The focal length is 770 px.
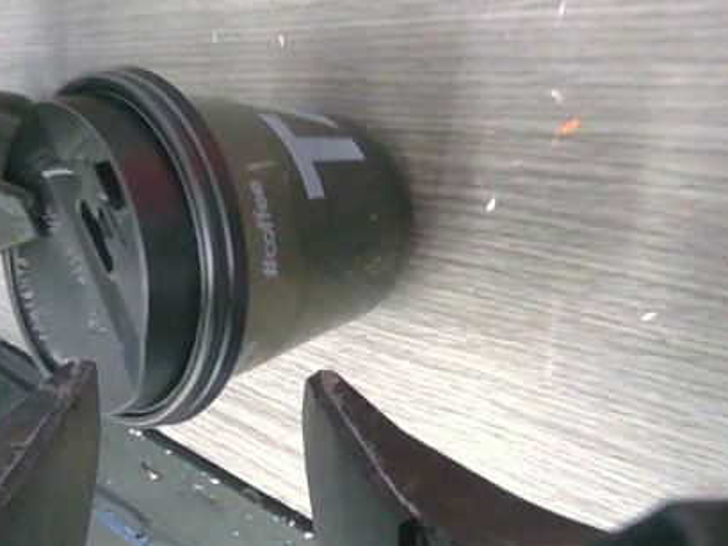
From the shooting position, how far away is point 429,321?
0.792 feet

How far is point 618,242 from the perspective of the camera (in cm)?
20.4

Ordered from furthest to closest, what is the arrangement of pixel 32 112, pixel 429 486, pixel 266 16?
1. pixel 266 16
2. pixel 32 112
3. pixel 429 486

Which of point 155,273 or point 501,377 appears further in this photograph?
point 501,377

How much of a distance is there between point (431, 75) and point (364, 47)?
0.085ft

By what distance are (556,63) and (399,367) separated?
10.1 cm

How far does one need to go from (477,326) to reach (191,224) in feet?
0.333

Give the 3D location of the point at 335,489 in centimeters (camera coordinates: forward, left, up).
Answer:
(11.0, 0.4, -3.1)

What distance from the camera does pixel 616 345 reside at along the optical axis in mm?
208

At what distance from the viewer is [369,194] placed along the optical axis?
0.707ft

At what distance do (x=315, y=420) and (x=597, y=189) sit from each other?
0.361 feet

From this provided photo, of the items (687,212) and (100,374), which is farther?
(687,212)

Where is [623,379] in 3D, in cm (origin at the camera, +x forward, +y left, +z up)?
(20.8, -6.4, -2.7)

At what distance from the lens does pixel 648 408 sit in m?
0.205

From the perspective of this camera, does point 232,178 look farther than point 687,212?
No

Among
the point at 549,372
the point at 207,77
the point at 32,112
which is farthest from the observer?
the point at 207,77

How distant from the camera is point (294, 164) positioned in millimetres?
190

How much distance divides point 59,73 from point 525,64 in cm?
23.9

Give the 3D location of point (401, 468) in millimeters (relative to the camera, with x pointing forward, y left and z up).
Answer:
(96, -4, -24)

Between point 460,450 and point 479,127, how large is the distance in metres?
0.096

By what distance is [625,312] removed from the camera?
0.205m

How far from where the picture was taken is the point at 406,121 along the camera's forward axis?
23.7 cm

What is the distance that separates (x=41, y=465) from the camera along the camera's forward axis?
9.2cm
